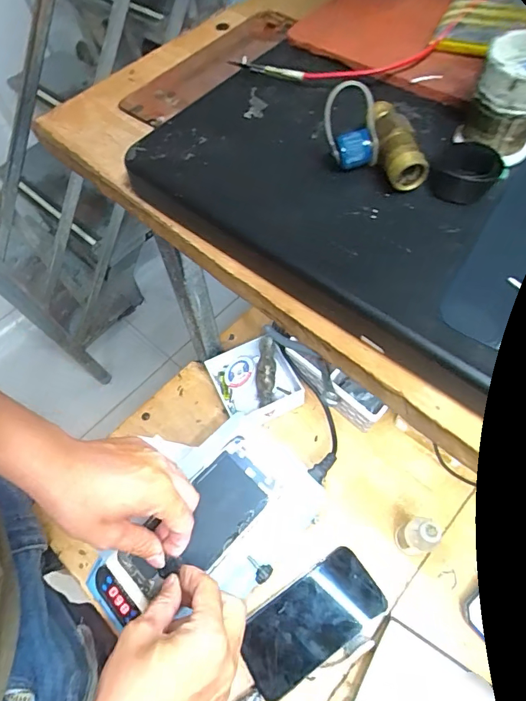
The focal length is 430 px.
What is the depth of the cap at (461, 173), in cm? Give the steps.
Opposite edges: (429, 168), (504, 168)
Actual size ≈ 3.3 cm
Apparent size = 504 - 429 = 75 px
Distance = focal length · actual size / apparent size = 430 · 3.3 / 75 = 18.9 cm
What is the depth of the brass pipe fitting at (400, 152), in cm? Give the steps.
Opposite edges: (375, 101), (414, 189)
Actual size ≈ 4.3 cm
Apparent size = √((414 - 375)² + (189 - 101)²) = 96 px
Distance = focal length · actual size / apparent size = 430 · 4.3 / 96 = 19.3 cm
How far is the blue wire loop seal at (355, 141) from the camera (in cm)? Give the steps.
Opposite edges: (346, 80), (354, 168)
Actual size ≈ 4.1 cm
Apparent size = √((354 - 346)² + (168 - 80)²) = 88 px
Distance = focal length · actual size / apparent size = 430 · 4.1 / 88 = 20.0 cm
